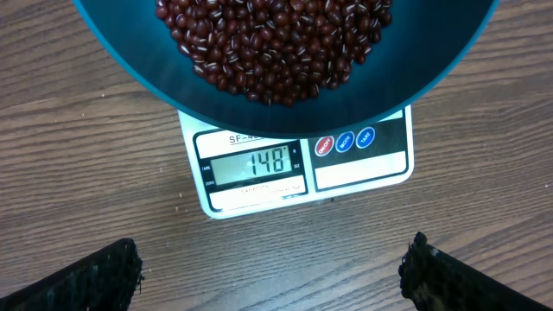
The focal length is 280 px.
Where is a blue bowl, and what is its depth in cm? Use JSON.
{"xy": [433, 33], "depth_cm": 12.4}
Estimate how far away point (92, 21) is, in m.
0.10
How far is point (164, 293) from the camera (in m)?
0.21
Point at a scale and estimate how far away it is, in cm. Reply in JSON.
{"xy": [257, 174], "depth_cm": 19.0}
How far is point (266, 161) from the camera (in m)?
0.19
